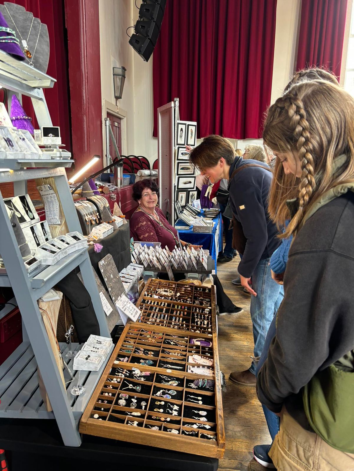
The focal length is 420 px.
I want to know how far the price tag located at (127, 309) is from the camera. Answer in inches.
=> 65.0
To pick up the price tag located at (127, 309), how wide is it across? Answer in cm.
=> 6.7
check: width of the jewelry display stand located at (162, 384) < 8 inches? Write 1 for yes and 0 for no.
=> 0
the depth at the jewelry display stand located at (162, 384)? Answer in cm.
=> 131.2
